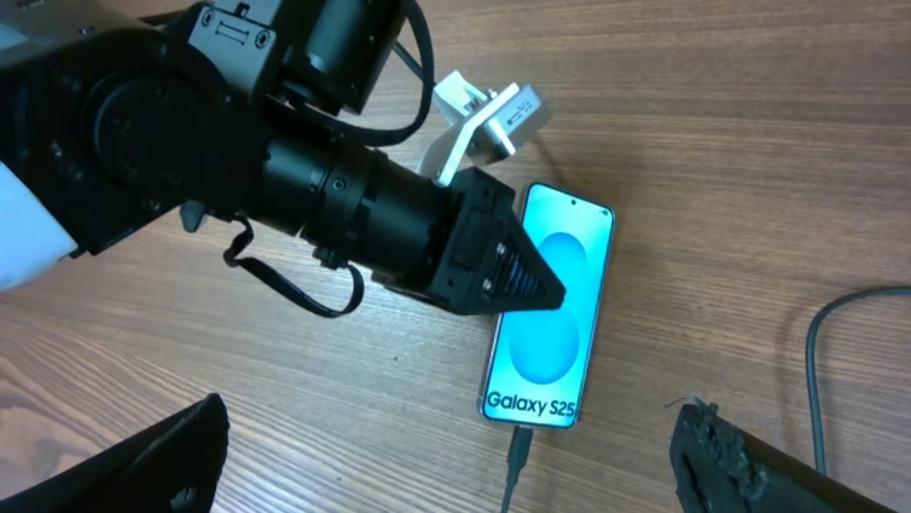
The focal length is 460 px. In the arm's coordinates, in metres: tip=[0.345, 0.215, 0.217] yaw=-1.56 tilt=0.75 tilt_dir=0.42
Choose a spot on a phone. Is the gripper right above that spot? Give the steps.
Phone: pixel (567, 342)
Where the gripper would land: (571, 389)
Gap right in the picture ≈ 0.000 m
Gap up in the picture ≈ 0.028 m
Picture right, in the arm's axes = (cos(yaw), sin(yaw)) = (cos(-1.56), sin(-1.56)) = (0.011, -1.000)
Picture up, in the arm's axes = (-sin(yaw), cos(yaw)) = (1.000, 0.011)
Move = gap right * picture right + gap up * picture up = 0.000 * (0.011, -1.000) + 0.028 * (1.000, 0.011) = (0.028, 0.000) m
New position = tip + move = (0.345, 0.215) + (0.028, 0.000) = (0.373, 0.215) m
Distance to move = sqrt(0.028^2 + 0.000^2) = 0.028 m
Lined up (within 0.02 m)? 0.028 >= 0.02, so no
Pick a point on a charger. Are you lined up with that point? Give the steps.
Charger: pixel (520, 455)
Where the gripper would land: (571, 389)
Gap right in the picture ≈ -0.034 m
Gap up in the picture ≈ -0.041 m
Picture right, in the arm's axes = (cos(yaw), sin(yaw)) = (cos(-1.56), sin(-1.56)) = (0.011, -1.000)
Picture up, in the arm's axes = (-sin(yaw), cos(yaw)) = (1.000, 0.011)
Move = gap right * picture right + gap up * picture up = -0.034 * (0.011, -1.000) + (-0.041) * (1.000, 0.011) = (-0.041, 0.034) m
New position = tip + move = (0.345, 0.215) + (-0.041, 0.034) = (0.304, 0.249) m
Distance to move = sqrt((-0.041)^2 + 0.034^2) = 0.053 m
Lined up (within 0.02 m)? 0.053 >= 0.02, so no
